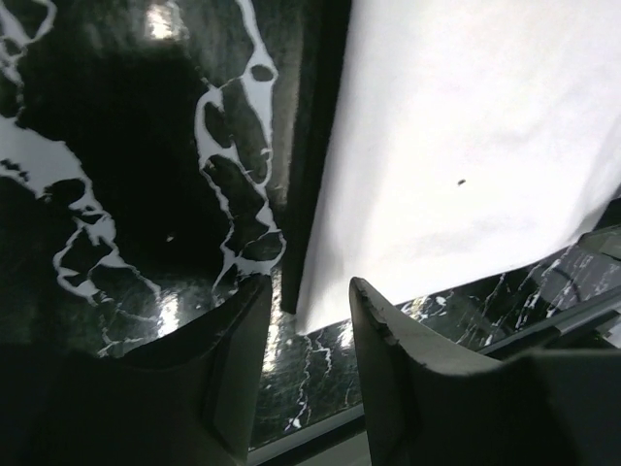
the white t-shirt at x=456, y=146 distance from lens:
14.3 centimetres
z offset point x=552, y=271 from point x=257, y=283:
19.0 centimetres
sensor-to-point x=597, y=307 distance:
47.4 centimetres
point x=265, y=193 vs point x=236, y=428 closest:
point x=236, y=428
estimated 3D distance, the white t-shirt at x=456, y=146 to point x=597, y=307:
46.8 centimetres
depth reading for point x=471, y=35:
11.9 centimetres
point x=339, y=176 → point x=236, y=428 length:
8.2 centimetres
